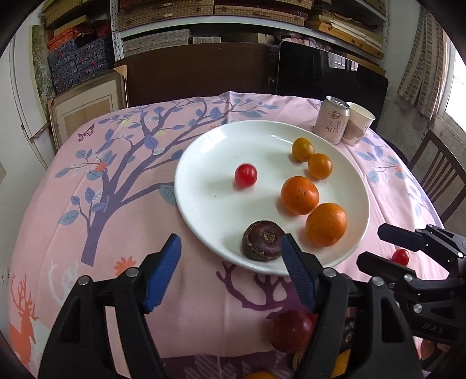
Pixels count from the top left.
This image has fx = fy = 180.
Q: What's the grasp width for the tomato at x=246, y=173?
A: 29 mm
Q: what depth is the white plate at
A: 205 mm
